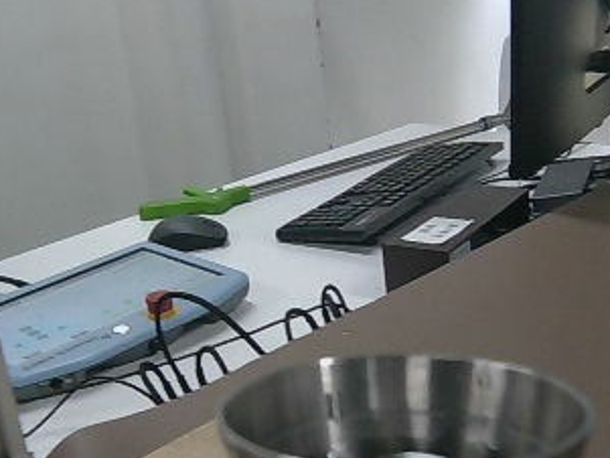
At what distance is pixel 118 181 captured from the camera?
2.916m

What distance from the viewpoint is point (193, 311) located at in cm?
98.5

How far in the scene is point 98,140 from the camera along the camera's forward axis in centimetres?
284.7

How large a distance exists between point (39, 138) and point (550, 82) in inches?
79.63

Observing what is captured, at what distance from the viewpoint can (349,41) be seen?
249.2cm

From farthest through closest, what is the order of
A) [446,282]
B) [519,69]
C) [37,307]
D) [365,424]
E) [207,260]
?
1. [207,260]
2. [37,307]
3. [519,69]
4. [446,282]
5. [365,424]

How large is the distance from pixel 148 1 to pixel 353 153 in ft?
4.313

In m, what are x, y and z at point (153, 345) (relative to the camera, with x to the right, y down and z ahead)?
(-0.154, 0.118, 0.956)

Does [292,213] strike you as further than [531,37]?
Yes

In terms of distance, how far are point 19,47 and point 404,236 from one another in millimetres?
1920

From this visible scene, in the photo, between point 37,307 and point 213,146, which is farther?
point 213,146

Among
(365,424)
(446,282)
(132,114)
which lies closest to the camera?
(365,424)

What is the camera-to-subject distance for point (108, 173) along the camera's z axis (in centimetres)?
288.4

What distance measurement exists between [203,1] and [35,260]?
1500 mm

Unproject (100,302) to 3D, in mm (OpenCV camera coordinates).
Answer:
(-223, 81, 1033)

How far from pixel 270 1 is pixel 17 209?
935mm

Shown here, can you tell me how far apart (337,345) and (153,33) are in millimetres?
2209

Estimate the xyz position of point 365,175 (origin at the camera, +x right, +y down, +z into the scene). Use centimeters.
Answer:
(9.7, -8.6, 150.9)

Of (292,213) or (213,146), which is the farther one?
(213,146)

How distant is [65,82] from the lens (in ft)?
9.017

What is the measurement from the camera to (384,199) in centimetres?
127.3

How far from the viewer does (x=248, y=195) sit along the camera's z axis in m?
1.437

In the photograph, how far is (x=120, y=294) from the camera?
1044 millimetres
